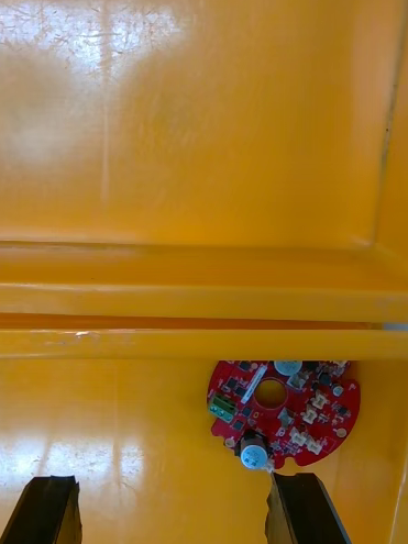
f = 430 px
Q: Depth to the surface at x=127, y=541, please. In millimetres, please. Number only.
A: 297
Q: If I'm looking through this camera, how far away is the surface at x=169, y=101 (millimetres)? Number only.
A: 228
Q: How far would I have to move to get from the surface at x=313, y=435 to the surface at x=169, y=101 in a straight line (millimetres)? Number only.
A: 211
